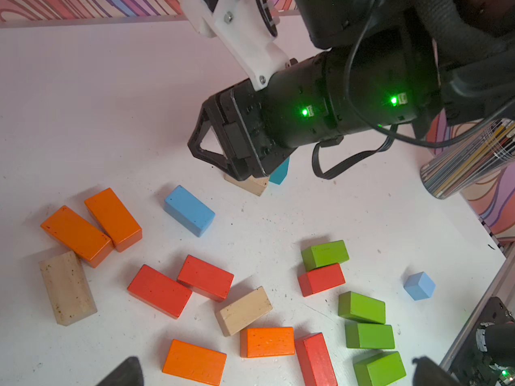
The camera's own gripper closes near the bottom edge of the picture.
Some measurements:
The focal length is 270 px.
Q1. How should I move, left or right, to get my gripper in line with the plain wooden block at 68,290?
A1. left

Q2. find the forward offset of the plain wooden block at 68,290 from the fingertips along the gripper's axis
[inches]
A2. 5.5

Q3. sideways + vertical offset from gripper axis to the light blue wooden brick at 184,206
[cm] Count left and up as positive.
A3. [11.2, -5.4]

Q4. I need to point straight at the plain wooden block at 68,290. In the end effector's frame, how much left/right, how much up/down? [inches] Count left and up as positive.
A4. [7.8, -3.5]

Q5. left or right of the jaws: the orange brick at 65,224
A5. left

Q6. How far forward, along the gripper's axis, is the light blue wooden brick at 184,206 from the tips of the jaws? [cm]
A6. 24.8

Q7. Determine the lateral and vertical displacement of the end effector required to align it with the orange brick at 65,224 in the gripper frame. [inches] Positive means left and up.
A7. [8.4, -1.7]

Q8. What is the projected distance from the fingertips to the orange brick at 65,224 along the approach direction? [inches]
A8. 7.2

